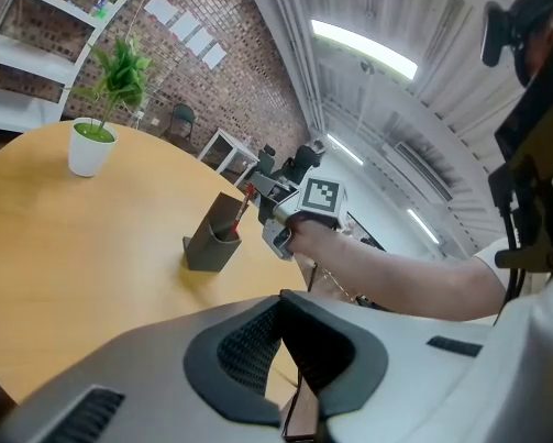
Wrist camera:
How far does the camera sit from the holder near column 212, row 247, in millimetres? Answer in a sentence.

The distance between the lens and the holder near column 212, row 247 is 294 millimetres.

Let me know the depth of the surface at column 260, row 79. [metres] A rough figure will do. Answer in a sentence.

The surface at column 260, row 79 is at a depth of 2.01 metres.

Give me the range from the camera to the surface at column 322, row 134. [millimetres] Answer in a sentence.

The surface at column 322, row 134 has a depth from the camera of 3889 millimetres.

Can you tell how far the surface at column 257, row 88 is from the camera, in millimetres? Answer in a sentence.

Seen from the camera, the surface at column 257, row 88 lies at a depth of 2118 millimetres.

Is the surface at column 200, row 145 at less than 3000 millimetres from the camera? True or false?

true

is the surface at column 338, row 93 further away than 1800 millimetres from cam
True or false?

true

